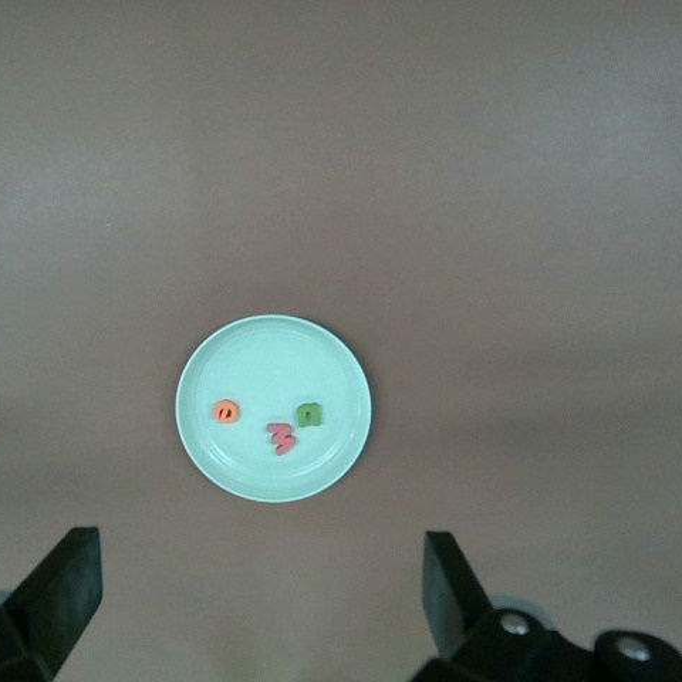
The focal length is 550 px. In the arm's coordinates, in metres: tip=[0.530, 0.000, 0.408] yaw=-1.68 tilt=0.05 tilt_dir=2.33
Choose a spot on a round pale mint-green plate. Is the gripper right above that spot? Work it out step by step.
Round pale mint-green plate: pixel (269, 363)
Where the gripper would land: (301, 341)
Error right in the image ≈ -0.034 m
Error up in the image ≈ -0.024 m
Image right, in the arm's axes = (cos(yaw), sin(yaw)) = (cos(-1.68), sin(-1.68)) = (-0.109, -0.994)
Image up, in the arm's axes = (-sin(yaw), cos(yaw)) = (0.994, -0.109)
Move = error right × image right + error up × image up = -0.034 × (-0.109, -0.994) + (-0.024) × (0.994, -0.109) = (-0.020, 0.036) m
Goal = tip + move = (0.530, 0.000) + (-0.020, 0.036) = (0.510, 0.036) m
Length of the move = √((-0.020)² + 0.036²) = 0.041 m
Lined up (within 0.02 m)? 0.041 ≥ 0.02, so no
